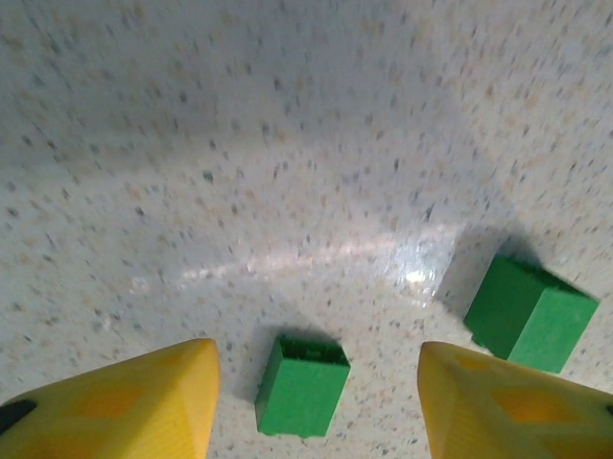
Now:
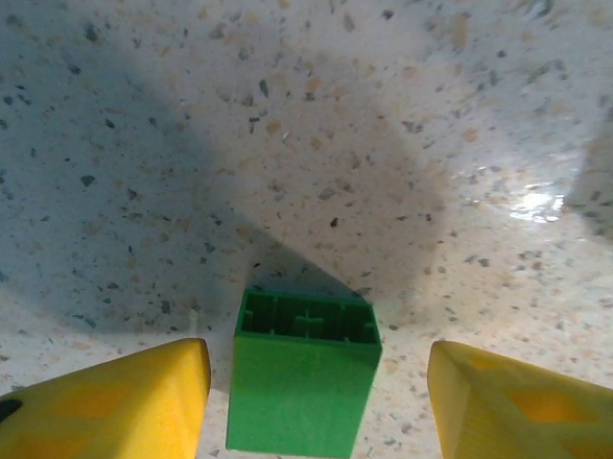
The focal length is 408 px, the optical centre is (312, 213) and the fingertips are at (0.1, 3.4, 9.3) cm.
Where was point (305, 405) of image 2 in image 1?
[308, 402]
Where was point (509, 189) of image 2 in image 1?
[410, 290]
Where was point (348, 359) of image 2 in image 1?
[334, 374]
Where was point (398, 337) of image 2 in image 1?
[352, 365]
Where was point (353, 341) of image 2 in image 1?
[337, 364]
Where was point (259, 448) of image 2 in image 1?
[277, 429]
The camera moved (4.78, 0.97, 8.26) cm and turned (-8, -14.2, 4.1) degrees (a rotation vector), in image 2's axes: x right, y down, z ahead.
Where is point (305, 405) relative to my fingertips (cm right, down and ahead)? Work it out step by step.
Match in image 1: (308, 402)
Lens distortion: small
Without the rotation = (308, 402) rotated by (8, 14.2, -4.1) degrees = (420, 337)
Shift in x = 420 − 305 = 115 px
Pixels from centre = 420 − 312 = 108 px
Depth = (focal length × move right − pixels from centre × move ahead) / shift = (408 × 4.78 − 108 × 8.26) / 115 = (1950.24 − 892.08) / 115 = 1058.16 / 115 = 9.2 cm
Right of the camera = (x − centre x) × depth / focal length = (305 − 312) × 9.2 / 408 = -0.2 cm
Down from the camera = (y − centre y) × depth / focal length = (405 − 213) × 9.2 / 408 = 4.3 cm
Offset = (right, down, depth) − fingertips = (-0.2, 4.3, 9.2) − (0.1, 3.4, 9.3) = (-0.3, 0.9, -0.1) cm
Is that point where the fingertips would close? yes
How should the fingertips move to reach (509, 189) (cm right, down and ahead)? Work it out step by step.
Match in image 1: (410, 290)
Lens distortion: small
Without the rotation = (410, 290) rotated by (8, 14.2, -4.1) degrees = (527, 225)
Shift in y = 225 − 189 = 36 px
Pixels from centre = 225 − 213 = 12 px
Depth = (focal length × move down − pixels from centre × move ahead) / shift = (408 × 0.97 − 12 × 8.26) / 36 = (395.76 − 99.12) / 36 = 296.64 / 36 = 8.2 cm
Right of the camera = (x − centre x) × depth / focal length = (509 − 312) × 8.2 / 408 = 4.0 cm
Down from the camera = (y − centre y) × depth / focal length = (189 − 213) × 8.2 / 408 = -0.5 cm
Offset = (right, down, depth) − fingertips = (4.0, -0.5, 8.2) − (0.1, 3.4, 9.3) = (3.9, -3.9, -1.1) cm
Is that point where the fingertips would close? no
